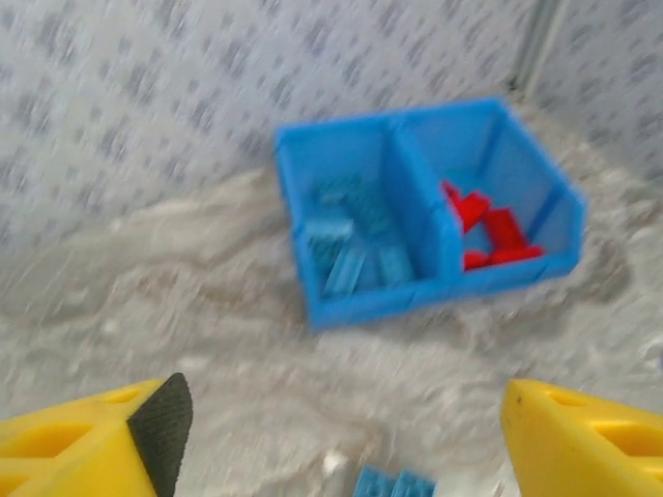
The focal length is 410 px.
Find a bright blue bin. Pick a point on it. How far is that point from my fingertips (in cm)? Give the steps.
Where the fingertips would meet: pixel (342, 402), depth ~ 9.3 cm
Bright blue bin: pixel (472, 144), depth ~ 58.1 cm
Ahead = object depth - fingertip depth = 58.1 - 9.3 = 48.8 cm
Right of the fingertips ~ 19.4 cm
Down from the fingertips ~ -18.5 cm
Total distance = sqrt(ahead**2 + right**2 + down**2) = sqrt(48.8**2 + 19.4**2 + (-18.5)**2) = 55.7 cm
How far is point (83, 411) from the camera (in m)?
0.073
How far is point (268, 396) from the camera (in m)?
0.414
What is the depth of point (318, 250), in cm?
49.8
